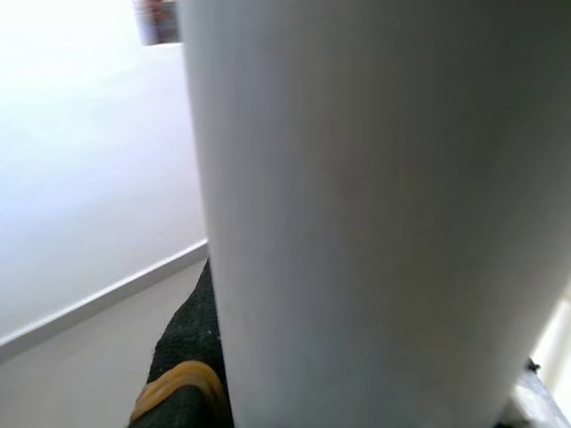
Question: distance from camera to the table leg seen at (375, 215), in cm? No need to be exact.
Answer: 6

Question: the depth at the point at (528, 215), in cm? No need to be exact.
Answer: 6

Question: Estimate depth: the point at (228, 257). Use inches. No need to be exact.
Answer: 3

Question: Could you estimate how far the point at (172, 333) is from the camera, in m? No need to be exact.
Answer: 0.08

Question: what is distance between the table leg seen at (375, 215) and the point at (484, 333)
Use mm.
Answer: 30

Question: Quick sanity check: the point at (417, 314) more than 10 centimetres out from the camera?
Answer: No

